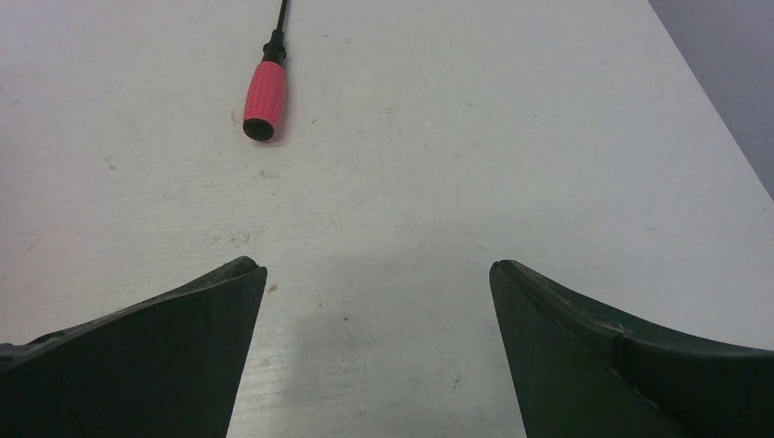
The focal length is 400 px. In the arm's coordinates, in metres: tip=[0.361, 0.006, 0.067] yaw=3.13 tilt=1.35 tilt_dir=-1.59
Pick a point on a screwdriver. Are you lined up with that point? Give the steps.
Screwdriver: pixel (265, 104)
Where the gripper would land, going straight down: (374, 310)
Offset right in the picture ≈ -0.068 m
Offset up in the picture ≈ 0.120 m
Picture right, in the arm's axes = (cos(yaw), sin(yaw)) = (cos(3.13), sin(3.13)) = (-1.000, 0.012)
Picture up, in the arm's axes = (-sin(yaw), cos(yaw)) = (-0.012, -1.000)
Move = offset right × picture right + offset up × picture up = -0.068 × (-1.000, 0.012) + 0.120 × (-0.012, -1.000) = (0.067, -0.121) m
New position = tip + move = (0.361, 0.006) + (0.067, -0.121) = (0.428, -0.115) m
Distance to move = √(0.067² + (-0.121)²) = 0.138 m
Lined up (within 0.02 m)? 0.138 ≥ 0.02, so no
